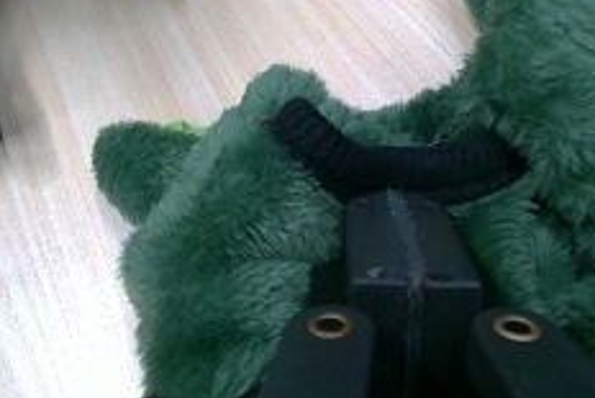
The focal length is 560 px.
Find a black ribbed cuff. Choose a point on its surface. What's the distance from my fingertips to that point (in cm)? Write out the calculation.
Where the fingertips would meet: pixel (379, 227), depth ≈ 11.2 cm
Black ribbed cuff: pixel (396, 160), depth ≈ 9.7 cm
Ahead = object depth - fingertip depth = 9.7 - 11.2 = -1.5 cm
Right of the fingertips ≈ 0.2 cm
Down from the fingertips ≈ -1.2 cm
Total distance = √(ahead² + right² + down²) = √((-1.5)² + 0.2² + (-1.2)²) = 1.9 cm
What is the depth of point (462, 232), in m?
0.092
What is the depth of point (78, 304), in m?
0.131
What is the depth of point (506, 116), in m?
0.102
